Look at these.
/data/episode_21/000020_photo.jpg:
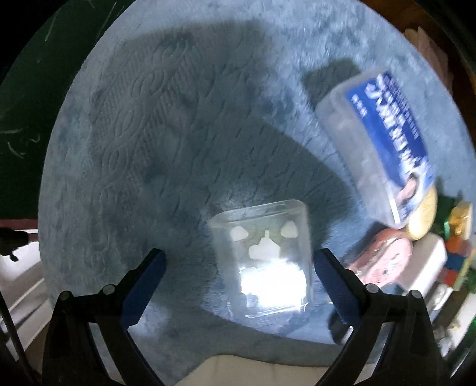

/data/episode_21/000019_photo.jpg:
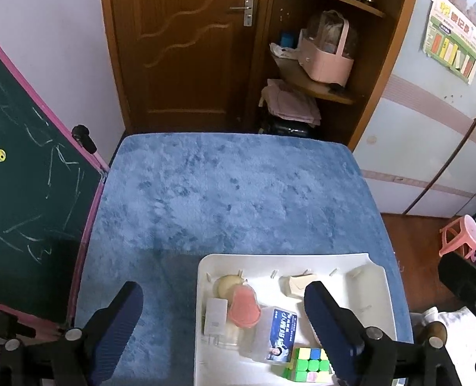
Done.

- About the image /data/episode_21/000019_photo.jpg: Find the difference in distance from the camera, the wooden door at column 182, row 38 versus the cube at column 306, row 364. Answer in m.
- approximately 0.846 metres
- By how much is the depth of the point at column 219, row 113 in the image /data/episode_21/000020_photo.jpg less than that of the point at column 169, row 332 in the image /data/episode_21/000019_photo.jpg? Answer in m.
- 0.228 metres
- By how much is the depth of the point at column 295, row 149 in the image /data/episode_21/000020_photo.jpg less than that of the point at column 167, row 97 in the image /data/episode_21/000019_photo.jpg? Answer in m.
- 1.312 metres
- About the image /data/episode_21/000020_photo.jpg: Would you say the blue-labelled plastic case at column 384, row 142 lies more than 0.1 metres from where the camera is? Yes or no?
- no
